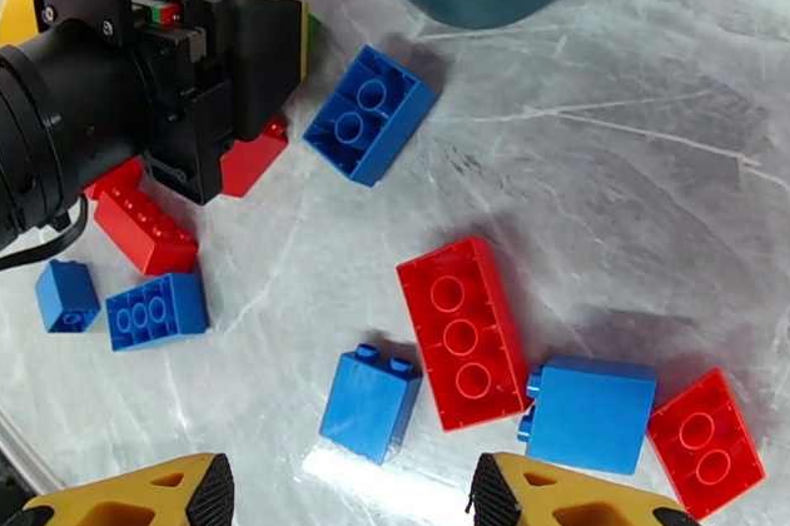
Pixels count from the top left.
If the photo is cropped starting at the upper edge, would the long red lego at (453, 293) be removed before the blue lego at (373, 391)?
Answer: yes
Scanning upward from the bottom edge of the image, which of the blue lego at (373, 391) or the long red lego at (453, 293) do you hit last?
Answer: the long red lego
